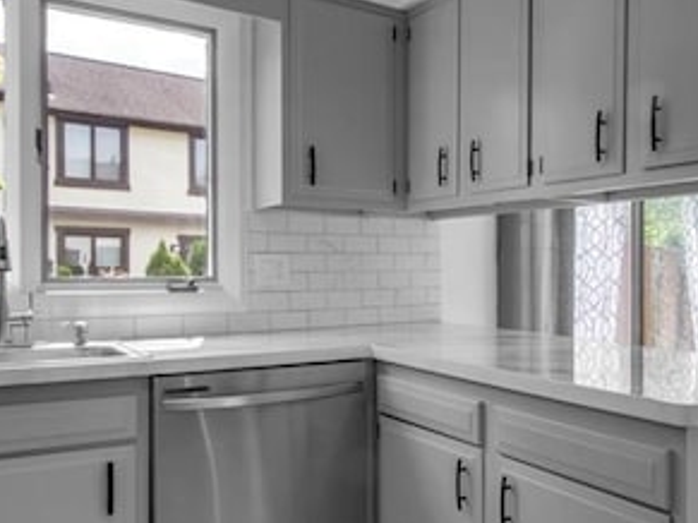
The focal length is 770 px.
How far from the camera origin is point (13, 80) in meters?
2.92

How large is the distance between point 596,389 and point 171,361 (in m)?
1.24

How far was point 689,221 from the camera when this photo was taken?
474 centimetres

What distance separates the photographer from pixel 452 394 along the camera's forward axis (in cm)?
215

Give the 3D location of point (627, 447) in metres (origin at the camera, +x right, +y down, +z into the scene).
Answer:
(0.58, 0.39, 1.51)

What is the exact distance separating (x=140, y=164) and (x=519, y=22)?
151 cm

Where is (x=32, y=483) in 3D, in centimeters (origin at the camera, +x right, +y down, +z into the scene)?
(-80, 58, 218)

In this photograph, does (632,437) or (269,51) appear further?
(269,51)

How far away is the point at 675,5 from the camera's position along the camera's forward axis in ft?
6.62

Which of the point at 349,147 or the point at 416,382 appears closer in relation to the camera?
the point at 416,382

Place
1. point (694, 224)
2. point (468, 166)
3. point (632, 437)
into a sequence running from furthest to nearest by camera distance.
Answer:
point (694, 224) → point (468, 166) → point (632, 437)

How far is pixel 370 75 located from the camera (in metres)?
3.21

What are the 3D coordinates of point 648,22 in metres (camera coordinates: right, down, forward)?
(0.85, -0.68, 2.10)

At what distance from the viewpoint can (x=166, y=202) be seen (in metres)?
3.19

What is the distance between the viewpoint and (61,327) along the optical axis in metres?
2.88

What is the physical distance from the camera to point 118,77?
3.14 m

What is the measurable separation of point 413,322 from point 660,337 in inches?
84.5

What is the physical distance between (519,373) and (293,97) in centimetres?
161

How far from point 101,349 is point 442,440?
1144 mm

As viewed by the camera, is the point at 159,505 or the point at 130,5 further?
the point at 130,5

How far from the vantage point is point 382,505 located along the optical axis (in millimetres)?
2538

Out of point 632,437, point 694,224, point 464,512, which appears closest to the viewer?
point 632,437

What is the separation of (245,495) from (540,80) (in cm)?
162
